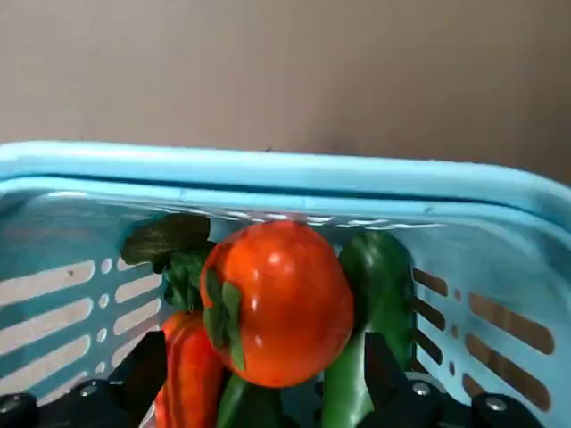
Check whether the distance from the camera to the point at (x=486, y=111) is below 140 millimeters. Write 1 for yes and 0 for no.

0

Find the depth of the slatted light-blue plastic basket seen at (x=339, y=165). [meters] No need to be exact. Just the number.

0.08

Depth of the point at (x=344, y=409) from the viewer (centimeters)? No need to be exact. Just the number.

19

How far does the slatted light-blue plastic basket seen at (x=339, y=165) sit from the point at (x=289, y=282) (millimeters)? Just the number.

85

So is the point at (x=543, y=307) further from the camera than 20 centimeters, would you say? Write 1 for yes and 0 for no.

0

